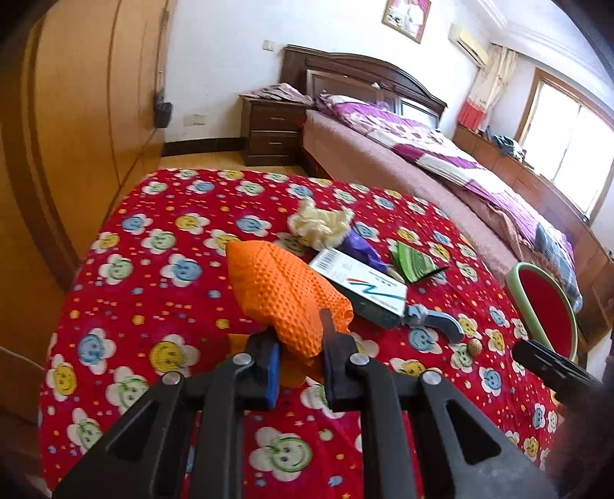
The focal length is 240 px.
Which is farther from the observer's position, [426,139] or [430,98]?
[430,98]

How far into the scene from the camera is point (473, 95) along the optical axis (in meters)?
2.044

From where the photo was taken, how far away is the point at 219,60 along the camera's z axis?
1212 mm

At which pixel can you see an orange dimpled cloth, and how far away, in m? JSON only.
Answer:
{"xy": [276, 292], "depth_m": 0.094}

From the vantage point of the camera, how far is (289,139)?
1.586 meters

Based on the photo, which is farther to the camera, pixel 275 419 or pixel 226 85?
pixel 226 85

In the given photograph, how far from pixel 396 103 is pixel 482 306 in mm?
2383

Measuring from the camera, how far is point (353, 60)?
4.936 ft

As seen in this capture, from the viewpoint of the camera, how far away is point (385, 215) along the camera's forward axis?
347mm

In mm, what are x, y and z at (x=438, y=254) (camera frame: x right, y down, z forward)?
(193, 1, 301)

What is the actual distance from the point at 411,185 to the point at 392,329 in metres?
0.823

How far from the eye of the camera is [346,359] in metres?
0.076

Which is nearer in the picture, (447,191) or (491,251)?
(491,251)

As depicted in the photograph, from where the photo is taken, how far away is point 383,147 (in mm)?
1130

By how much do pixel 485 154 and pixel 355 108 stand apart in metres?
2.179

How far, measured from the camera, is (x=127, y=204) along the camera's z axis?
0.248 meters

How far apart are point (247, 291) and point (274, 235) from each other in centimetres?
16.9

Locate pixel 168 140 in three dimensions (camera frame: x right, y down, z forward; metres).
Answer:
(-1.079, -0.901, 1.489)
